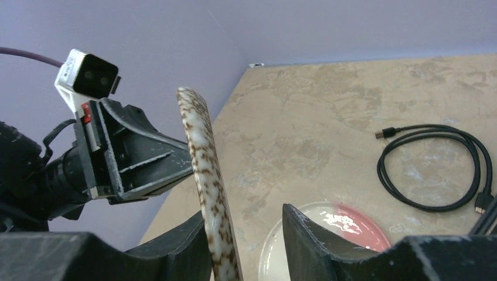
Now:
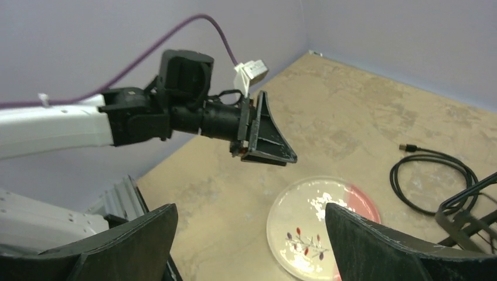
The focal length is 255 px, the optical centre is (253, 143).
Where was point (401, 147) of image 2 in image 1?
[377, 135]
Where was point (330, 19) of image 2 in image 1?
[251, 27]
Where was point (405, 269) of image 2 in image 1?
on the gripper
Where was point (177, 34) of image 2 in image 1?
hidden
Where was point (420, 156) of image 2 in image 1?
[403, 137]
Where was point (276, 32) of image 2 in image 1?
[205, 61]
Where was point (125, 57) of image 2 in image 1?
hidden
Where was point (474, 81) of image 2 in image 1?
[424, 30]
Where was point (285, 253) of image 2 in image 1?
out of view
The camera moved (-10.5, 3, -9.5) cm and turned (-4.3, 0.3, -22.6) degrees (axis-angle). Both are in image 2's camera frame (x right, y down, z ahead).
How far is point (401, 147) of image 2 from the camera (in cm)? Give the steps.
Match in image 1: (377, 135)
Lens distortion: small
Without the rotation = (377, 135) rotated by (4.3, -0.3, 22.6) degrees = (372, 164)
Parallax in x = 372 - 401 = -29 px
Pixels from centre = 372 - 253 = 119 px
Depth = (focal length * move right - pixels from centre * move ahead) / parallax = (255 * (-10.5) - 119 * (-9.5)) / (-29) = (-2677.5 - (-1130.5)) / (-29) = -1547 / (-29) = 53.3 cm
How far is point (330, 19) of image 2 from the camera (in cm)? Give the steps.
Match in image 1: (251, 27)
Lens distortion: small
Without the rotation = (251, 27) rotated by (4.3, -0.3, 22.6) degrees = (300, 12)
Parallax in x = 300 - 330 = -30 px
Pixels from centre = 300 - 253 = 47 px
Depth = (focal length * move right - pixels from centre * move ahead) / parallax = (255 * (-10.5) - 47 * (-9.5)) / (-30) = (-2677.5 - (-446.5)) / (-30) = -2231 / (-30) = 74.4 cm
